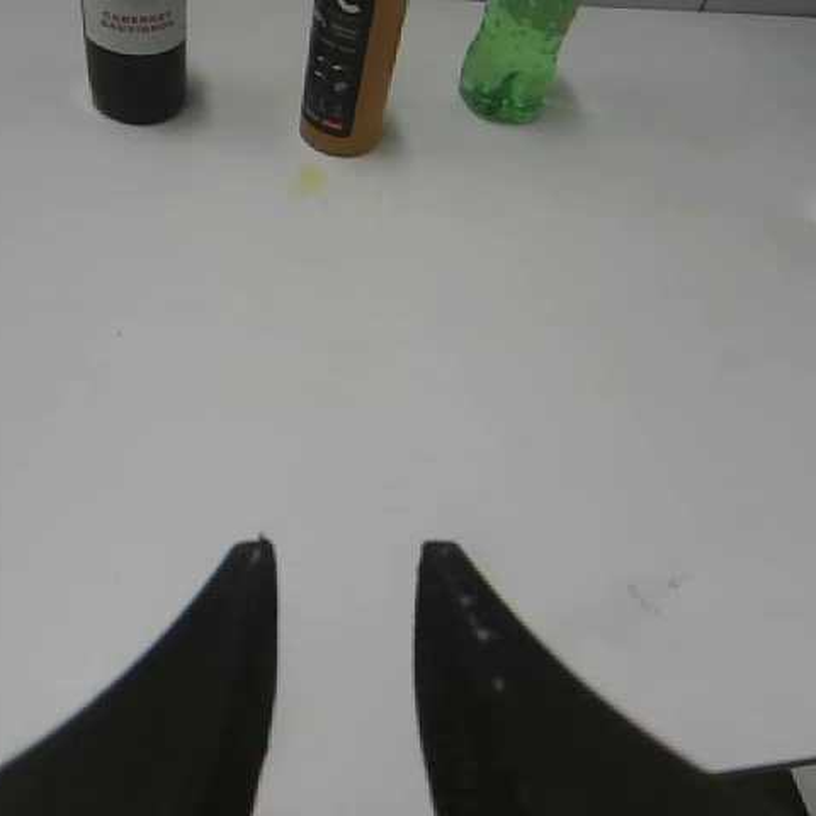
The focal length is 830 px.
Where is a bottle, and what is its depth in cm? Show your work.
Location: (133, 38)
Edges: (87, 62), (184, 62)
Apparent size = 184 - 87 = 97 px
True size ≈ 5.7 cm
Depth = focal length × true size / apparent size = 830 × 5.7 / 97 = 48.8 cm
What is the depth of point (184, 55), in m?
0.51
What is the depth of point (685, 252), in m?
0.50
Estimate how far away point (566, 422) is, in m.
0.42
